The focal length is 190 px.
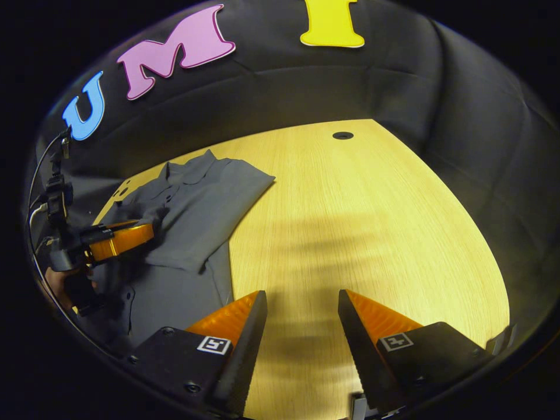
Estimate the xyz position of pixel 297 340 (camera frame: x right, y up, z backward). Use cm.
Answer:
(1.4, -14.8, -14.4)

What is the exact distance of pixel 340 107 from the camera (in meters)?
0.47

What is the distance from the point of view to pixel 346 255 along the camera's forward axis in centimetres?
20.3

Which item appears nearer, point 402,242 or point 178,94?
point 402,242

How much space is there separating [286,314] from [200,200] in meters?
0.26

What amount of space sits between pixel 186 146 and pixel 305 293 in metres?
0.65

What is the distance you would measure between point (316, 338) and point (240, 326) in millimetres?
104

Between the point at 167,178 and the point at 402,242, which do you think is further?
the point at 167,178

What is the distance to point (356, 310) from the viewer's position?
0.10 meters

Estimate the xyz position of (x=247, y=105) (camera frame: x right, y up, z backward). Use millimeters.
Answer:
(-100, 342, -458)

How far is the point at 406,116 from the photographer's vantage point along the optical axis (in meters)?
0.42

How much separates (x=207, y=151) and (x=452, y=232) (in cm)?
58.9

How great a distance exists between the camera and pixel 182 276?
0.753ft

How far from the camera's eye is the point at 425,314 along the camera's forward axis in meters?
0.12

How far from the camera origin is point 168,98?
37.8 centimetres

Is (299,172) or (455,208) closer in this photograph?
(455,208)

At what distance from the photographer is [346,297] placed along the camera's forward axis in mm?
121

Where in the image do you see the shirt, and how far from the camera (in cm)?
(202, 210), 30.6 cm
